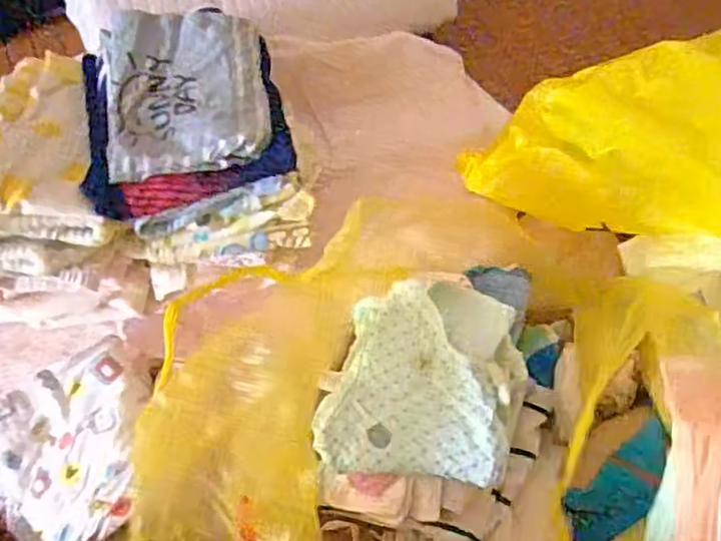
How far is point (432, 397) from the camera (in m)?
0.451
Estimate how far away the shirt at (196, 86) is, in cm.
55.0
